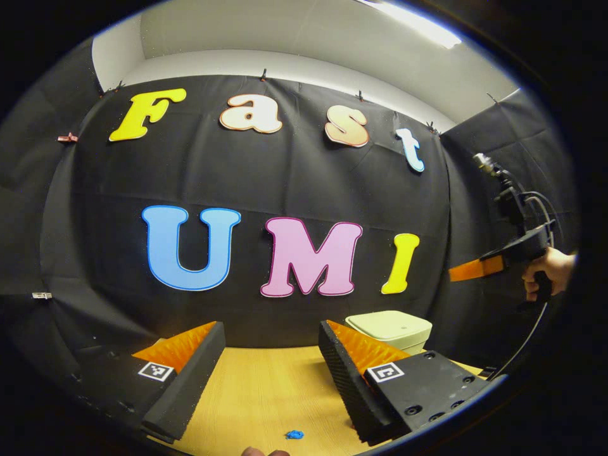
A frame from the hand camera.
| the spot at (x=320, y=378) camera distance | 48.6 centimetres |
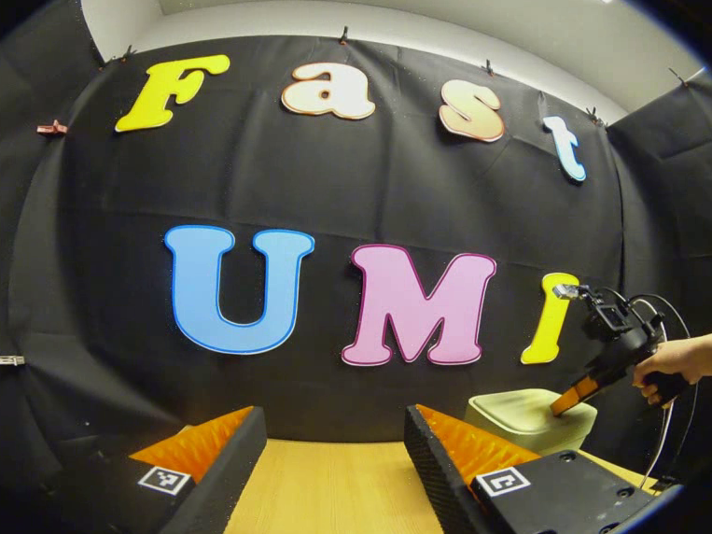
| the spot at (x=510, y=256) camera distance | 69.1 centimetres |
